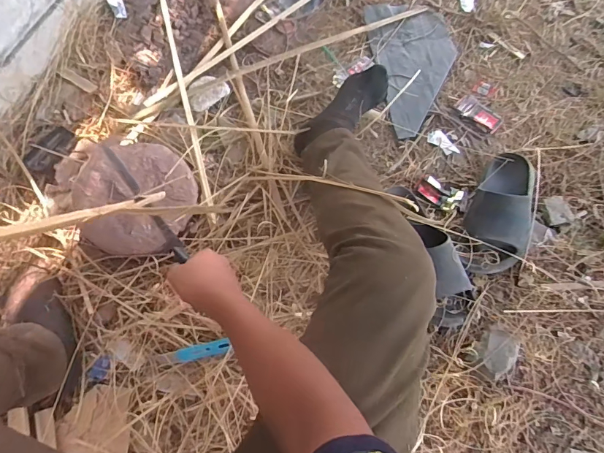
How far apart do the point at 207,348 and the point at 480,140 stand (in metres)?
0.710

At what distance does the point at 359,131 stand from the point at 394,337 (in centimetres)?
55.0

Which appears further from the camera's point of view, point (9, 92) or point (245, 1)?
point (245, 1)

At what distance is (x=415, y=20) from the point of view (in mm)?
1007

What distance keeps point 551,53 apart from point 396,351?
0.896m

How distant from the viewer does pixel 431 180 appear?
0.845m

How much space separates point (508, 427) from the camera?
2.195ft

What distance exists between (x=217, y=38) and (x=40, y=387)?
2.650ft

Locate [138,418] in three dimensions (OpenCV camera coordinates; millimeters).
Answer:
(-267, 314, 673)

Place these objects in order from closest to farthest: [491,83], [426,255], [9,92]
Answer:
[426,255]
[9,92]
[491,83]

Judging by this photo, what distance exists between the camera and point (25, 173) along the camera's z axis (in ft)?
2.761

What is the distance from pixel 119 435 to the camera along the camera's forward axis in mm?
669

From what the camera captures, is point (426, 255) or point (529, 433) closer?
point (426, 255)

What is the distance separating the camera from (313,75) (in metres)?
0.964

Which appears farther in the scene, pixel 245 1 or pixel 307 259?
pixel 245 1

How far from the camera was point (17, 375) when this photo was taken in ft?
1.831

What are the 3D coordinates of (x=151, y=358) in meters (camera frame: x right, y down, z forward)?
(-0.268, 0.235, 0.734)

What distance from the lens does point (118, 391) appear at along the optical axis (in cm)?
70.0

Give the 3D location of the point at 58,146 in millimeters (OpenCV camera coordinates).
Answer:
(-507, -167, 862)

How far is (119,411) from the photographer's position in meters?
0.675

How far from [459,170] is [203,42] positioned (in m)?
0.669

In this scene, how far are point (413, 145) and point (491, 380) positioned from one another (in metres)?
0.490

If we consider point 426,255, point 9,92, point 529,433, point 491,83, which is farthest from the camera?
point 491,83
